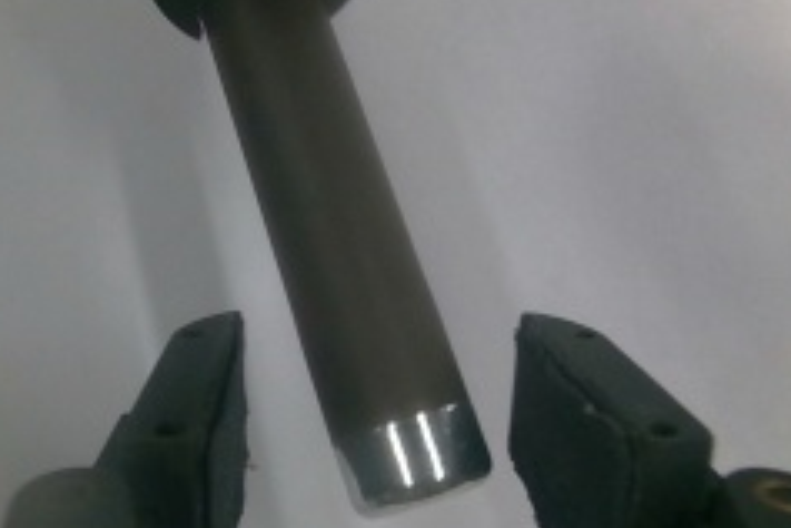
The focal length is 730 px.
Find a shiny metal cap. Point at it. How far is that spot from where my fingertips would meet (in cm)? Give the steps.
Where the fingertips would meet: at (373, 366), depth: about 11.2 cm
Shiny metal cap: at (418, 456), depth: about 8.7 cm
Ahead = object depth - fingertip depth = 8.7 - 11.2 = -2.5 cm
Right of the fingertips: about 0.3 cm
Down from the fingertips: about 0.9 cm
Total distance = sqrt(ahead^2 + right^2 + down^2) = sqrt((-2.5)^2 + 0.3^2 + 0.9^2) = 2.7 cm
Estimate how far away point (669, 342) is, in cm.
18.8
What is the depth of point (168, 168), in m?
0.186
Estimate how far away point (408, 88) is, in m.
0.202
